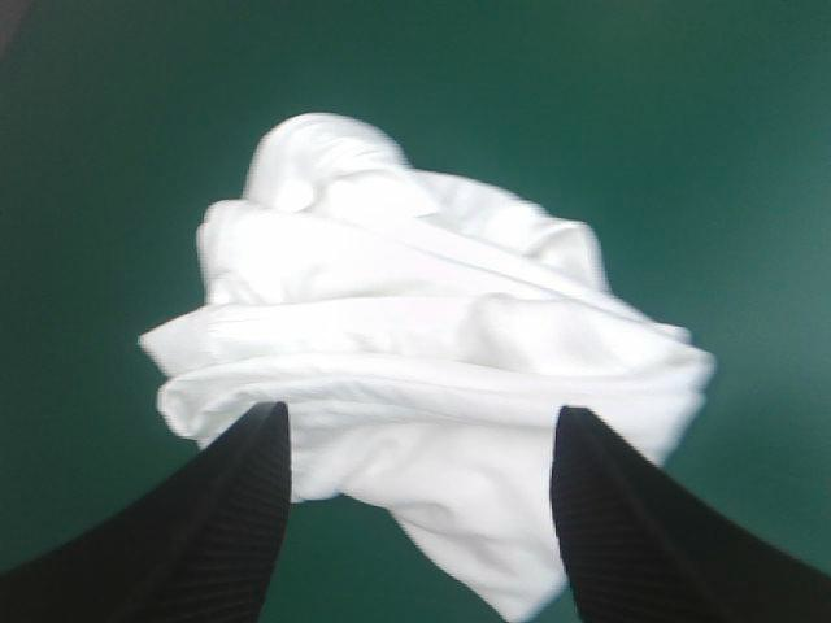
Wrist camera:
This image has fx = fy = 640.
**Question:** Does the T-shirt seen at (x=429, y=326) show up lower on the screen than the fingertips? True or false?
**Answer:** False

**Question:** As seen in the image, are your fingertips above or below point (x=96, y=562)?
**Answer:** Above

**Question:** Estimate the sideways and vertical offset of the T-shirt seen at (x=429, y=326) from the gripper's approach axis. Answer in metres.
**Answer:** 0.005 metres to the right, 0.043 metres down

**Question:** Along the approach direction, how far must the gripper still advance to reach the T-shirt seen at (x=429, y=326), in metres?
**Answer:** ~0.149 metres

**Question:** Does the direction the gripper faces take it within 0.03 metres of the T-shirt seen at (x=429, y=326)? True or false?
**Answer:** False

